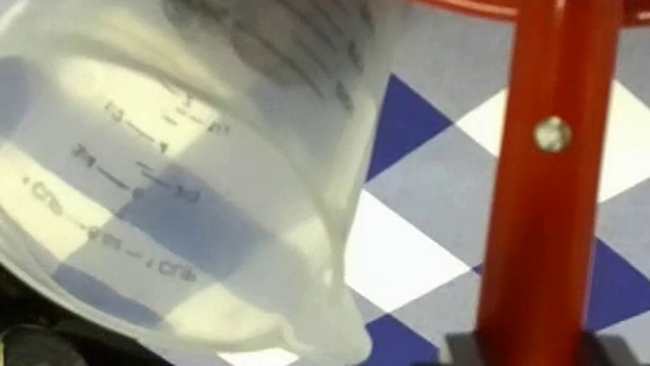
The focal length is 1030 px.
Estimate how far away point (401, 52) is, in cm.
25.9
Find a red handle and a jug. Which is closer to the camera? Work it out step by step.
Red handle: pixel (569, 25), depth ≈ 14.5 cm
Jug: pixel (139, 128), depth ≈ 18.3 cm
Depths: 14.5 < 18.3
Closer to the camera: red handle
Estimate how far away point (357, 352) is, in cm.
21.5
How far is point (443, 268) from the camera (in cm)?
32.2
